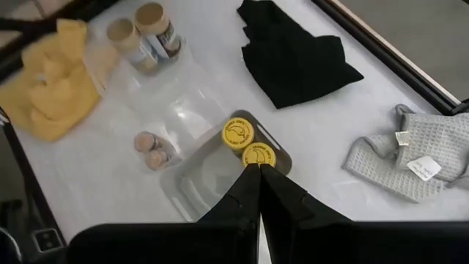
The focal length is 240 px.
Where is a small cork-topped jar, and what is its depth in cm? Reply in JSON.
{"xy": [129, 42], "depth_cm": 43.2}
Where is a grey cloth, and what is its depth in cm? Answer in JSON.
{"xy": [378, 158], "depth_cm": 43.4}
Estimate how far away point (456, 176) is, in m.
0.403
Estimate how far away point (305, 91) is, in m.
0.463
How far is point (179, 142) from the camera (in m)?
0.488
